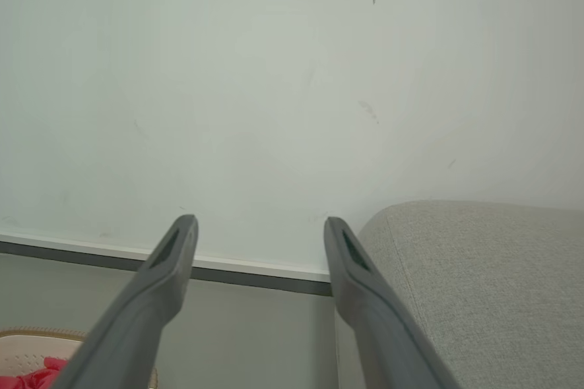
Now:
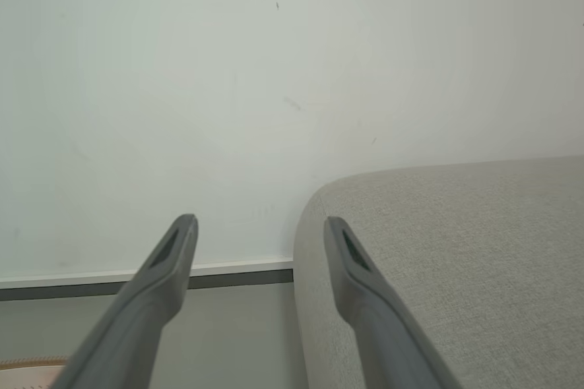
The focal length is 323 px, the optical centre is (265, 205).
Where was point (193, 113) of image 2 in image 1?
[262, 105]
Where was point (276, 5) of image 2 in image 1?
[375, 0]
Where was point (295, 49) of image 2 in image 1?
[386, 51]
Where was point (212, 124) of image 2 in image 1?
[280, 119]
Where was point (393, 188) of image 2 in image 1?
[480, 227]
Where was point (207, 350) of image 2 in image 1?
[233, 352]
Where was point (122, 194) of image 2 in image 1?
[174, 176]
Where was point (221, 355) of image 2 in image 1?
[246, 360]
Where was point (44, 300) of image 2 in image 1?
[81, 266]
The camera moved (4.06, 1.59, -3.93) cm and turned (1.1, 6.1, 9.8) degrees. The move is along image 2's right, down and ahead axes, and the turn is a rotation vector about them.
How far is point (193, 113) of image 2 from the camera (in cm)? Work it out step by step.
In image 1: (262, 105)
Lens distortion: small
Without the rotation = (262, 105) rotated by (-1.1, -6.1, -9.8) degrees = (211, 116)
Shift in x = 211 - 193 = 18 px
Pixels from centre = 211 - 265 = -54 px
Depth = (focal length * move right - pixels from centre * move ahead) / shift = (323 * 4.06 - (-54) * (-3.93)) / 18 = (1311.38 - 212.22) / 18 = 1099.16 / 18 = 61.1 cm
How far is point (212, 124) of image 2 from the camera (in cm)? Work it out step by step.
In image 1: (280, 119)
Lens distortion: small
Without the rotation = (280, 119) rotated by (-1.1, -6.1, -9.8) degrees = (231, 127)
Shift in x = 231 - 212 = 19 px
Pixels from centre = 231 - 265 = -34 px
Depth = (focal length * move right - pixels from centre * move ahead) / shift = (323 * 4.06 - (-34) * (-3.93)) / 19 = (1311.38 - 133.62) / 19 = 1177.76 / 19 = 62.0 cm
